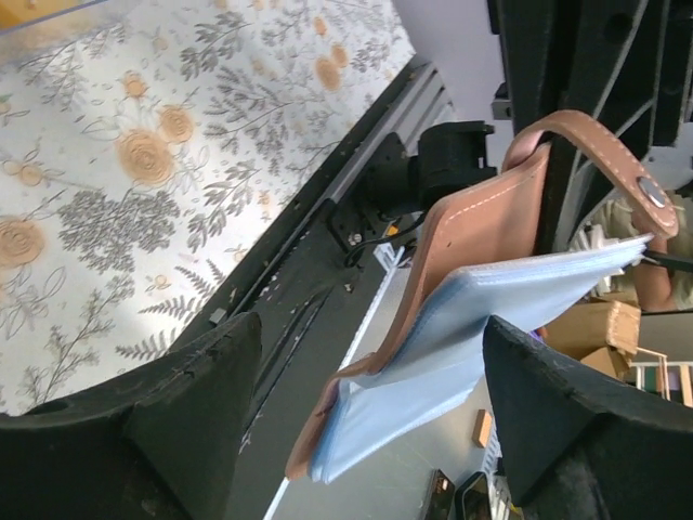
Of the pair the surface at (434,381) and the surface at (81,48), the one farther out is the surface at (81,48).
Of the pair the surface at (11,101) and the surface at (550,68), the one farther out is the surface at (11,101).
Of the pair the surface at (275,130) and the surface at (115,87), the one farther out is the surface at (275,130).
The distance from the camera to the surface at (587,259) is 14cm.
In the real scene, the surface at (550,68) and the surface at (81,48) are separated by 32cm, point to point.
